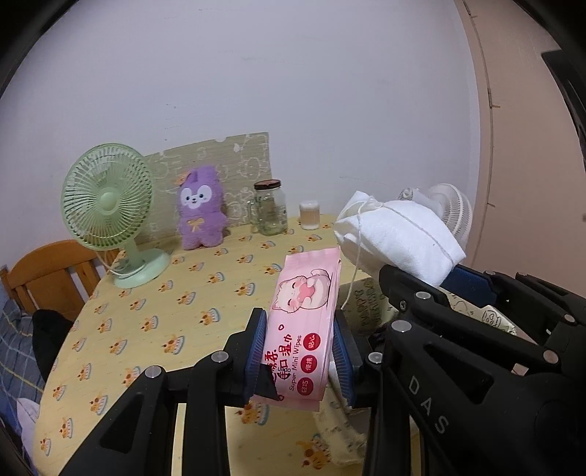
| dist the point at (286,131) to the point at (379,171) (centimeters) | 36.1 |
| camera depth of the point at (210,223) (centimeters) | 55.0 |
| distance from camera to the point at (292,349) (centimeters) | 10.1 |
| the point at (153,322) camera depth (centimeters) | 32.6 |
